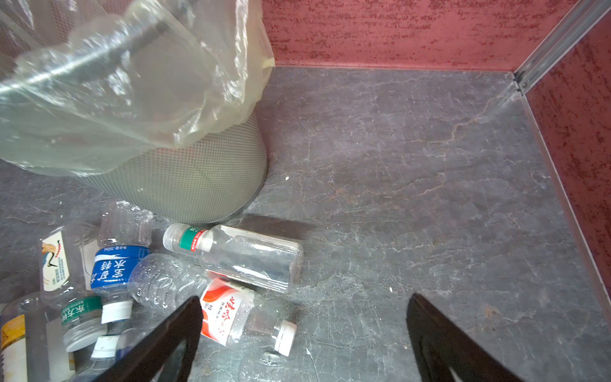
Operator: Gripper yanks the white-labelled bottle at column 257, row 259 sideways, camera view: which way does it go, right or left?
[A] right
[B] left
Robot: [A]
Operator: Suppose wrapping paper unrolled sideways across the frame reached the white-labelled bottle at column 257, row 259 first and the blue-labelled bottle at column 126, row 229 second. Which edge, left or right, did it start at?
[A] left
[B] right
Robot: [B]
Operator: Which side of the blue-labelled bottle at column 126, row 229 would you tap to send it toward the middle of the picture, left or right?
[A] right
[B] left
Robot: [B]
